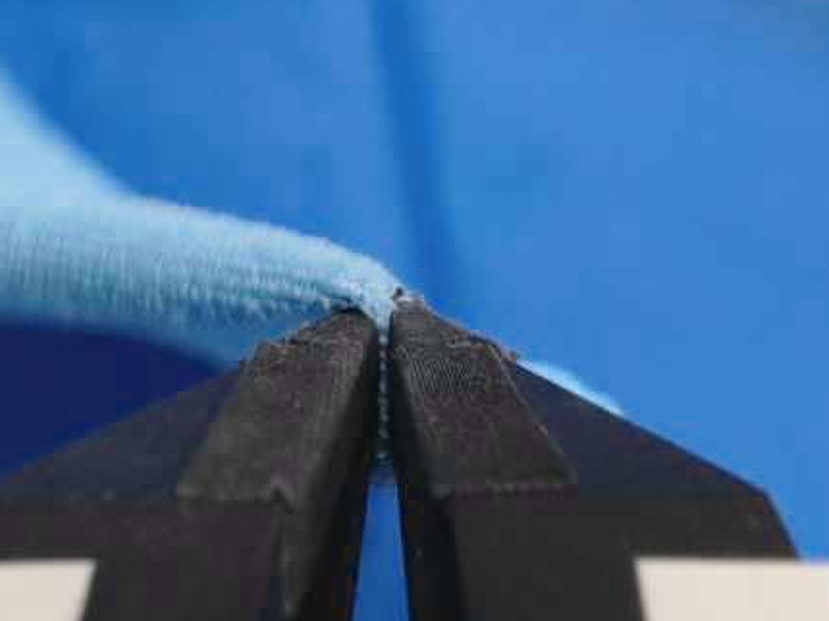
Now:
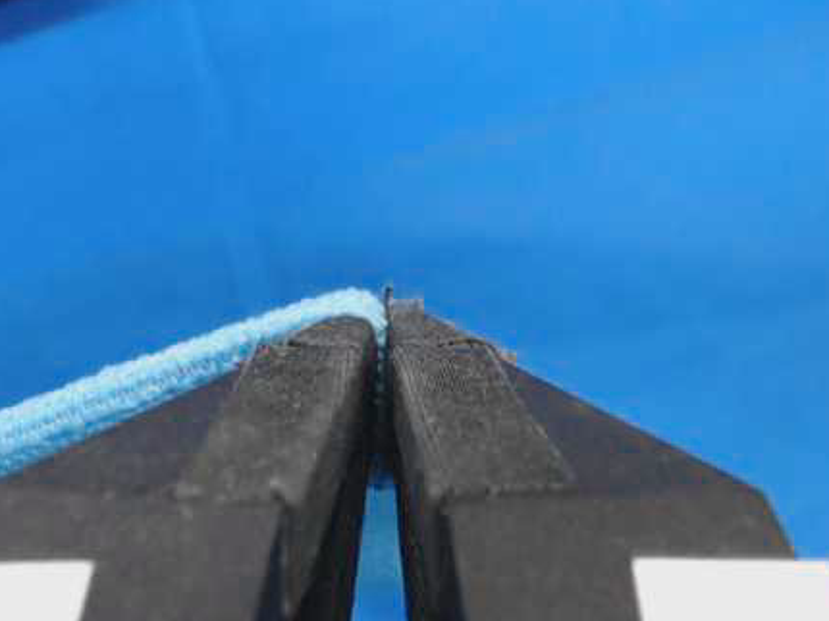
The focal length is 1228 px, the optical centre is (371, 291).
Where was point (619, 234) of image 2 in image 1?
out of view
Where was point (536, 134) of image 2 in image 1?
out of view
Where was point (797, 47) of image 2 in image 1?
out of view
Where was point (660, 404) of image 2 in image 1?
out of view
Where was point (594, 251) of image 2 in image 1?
out of view
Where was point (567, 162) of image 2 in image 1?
out of view
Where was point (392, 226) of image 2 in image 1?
out of view
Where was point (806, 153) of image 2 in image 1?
out of view
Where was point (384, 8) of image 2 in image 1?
out of view
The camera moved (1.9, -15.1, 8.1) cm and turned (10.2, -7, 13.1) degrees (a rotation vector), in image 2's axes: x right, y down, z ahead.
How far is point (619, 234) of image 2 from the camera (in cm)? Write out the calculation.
Match in image 1: out of view, so can't triangulate
Depth ≈ 32.5 cm
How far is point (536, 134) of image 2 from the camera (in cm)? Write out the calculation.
Match in image 1: out of view, so can't triangulate
Depth ≈ 34.2 cm
